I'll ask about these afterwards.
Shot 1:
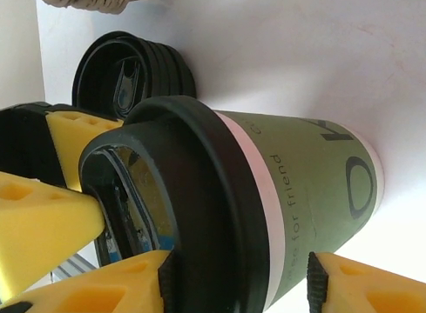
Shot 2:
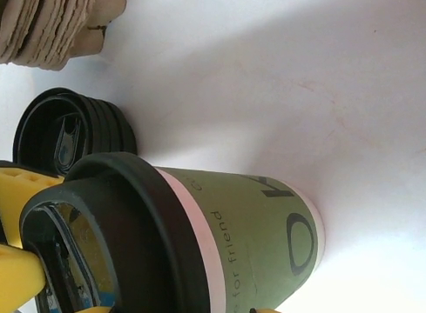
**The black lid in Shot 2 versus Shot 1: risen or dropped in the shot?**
Dropped.

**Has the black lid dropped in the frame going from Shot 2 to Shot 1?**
No.

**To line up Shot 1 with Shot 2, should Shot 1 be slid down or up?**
Down.

